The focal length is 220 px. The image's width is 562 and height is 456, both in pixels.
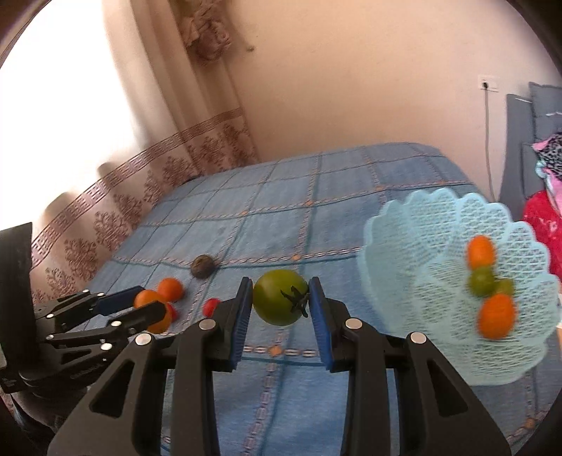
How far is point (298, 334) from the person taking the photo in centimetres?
19.3

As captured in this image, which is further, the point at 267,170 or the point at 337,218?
the point at 267,170

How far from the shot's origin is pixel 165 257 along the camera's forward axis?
0.36 meters

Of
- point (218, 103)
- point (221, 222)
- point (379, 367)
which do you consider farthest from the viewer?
point (218, 103)

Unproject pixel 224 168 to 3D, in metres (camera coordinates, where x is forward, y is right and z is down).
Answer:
(0.952, -0.249, -0.286)

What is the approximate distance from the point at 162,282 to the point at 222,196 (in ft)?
0.91

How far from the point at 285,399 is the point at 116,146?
2.470 feet

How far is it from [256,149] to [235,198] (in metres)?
0.90

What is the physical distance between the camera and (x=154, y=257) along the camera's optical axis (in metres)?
0.37

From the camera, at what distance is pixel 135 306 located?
0.17 metres

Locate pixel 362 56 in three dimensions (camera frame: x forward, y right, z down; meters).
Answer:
(0.774, 0.432, -0.893)

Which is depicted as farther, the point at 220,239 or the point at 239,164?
the point at 239,164

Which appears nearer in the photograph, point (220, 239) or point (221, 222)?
point (220, 239)

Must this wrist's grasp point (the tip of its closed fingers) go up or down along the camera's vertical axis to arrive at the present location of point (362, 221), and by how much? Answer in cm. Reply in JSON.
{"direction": "up", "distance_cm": 5.0}

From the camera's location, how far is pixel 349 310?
19.6cm

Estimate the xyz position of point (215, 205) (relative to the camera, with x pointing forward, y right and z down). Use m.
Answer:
(0.475, -0.144, -0.058)

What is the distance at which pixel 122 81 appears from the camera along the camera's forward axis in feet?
1.53

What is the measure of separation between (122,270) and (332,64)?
122.8cm

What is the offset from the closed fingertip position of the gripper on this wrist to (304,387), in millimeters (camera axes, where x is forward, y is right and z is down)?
(19, 21, 98)

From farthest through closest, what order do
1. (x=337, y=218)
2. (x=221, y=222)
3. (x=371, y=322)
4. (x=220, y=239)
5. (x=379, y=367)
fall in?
1. (x=221, y=222)
2. (x=220, y=239)
3. (x=337, y=218)
4. (x=371, y=322)
5. (x=379, y=367)

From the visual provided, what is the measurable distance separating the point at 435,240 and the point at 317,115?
1072mm

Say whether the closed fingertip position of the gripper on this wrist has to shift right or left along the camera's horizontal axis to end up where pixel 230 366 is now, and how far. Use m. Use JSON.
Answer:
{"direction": "left", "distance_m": 0.018}

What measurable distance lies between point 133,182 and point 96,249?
0.24 m

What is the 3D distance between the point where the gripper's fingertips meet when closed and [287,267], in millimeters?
145

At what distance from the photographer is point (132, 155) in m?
0.54

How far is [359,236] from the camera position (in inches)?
10.69

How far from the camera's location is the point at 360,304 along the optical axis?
196 millimetres
